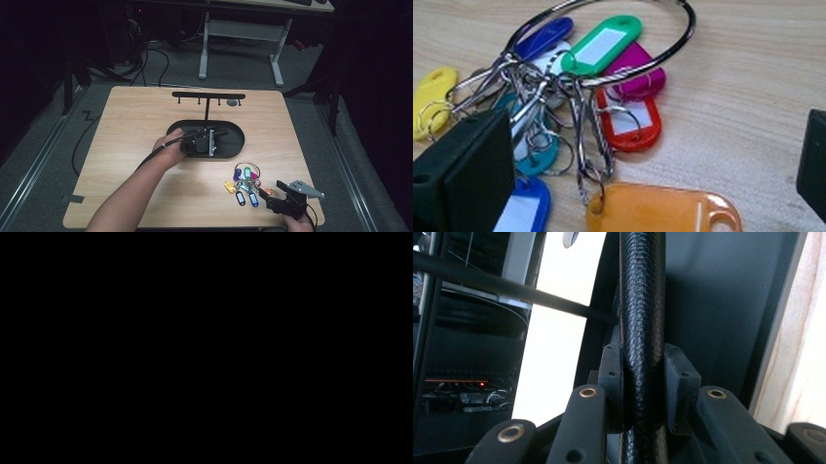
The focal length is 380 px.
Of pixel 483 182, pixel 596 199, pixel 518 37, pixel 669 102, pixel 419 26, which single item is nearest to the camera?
pixel 483 182

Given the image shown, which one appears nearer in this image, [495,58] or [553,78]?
[553,78]

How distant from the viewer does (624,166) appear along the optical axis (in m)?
0.136

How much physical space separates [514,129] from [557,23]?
0.257 ft

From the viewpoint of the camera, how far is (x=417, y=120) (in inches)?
6.52

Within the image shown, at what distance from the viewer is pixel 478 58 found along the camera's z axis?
0.638ft

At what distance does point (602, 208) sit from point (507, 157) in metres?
0.041

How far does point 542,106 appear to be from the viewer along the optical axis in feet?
0.462

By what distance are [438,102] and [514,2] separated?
84 mm

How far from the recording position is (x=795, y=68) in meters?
0.147

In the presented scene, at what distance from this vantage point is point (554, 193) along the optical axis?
0.443 ft

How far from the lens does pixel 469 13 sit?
0.224 metres

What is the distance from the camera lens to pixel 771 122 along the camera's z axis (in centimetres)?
13.4

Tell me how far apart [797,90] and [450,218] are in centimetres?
12.4

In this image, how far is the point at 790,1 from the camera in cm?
17.1

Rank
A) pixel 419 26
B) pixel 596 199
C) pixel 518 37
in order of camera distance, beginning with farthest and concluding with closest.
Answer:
pixel 419 26, pixel 518 37, pixel 596 199

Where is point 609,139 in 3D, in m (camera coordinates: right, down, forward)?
(-0.003, 0.009, 0.138)

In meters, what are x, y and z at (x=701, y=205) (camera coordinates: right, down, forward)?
(0.026, 0.028, 0.116)

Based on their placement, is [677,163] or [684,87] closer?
[677,163]

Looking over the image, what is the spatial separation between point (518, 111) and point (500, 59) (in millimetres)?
32

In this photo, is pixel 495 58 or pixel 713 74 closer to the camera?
pixel 713 74

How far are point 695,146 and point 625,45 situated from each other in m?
0.059

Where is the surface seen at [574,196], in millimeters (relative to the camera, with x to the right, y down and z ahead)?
(-15, 28, 132)
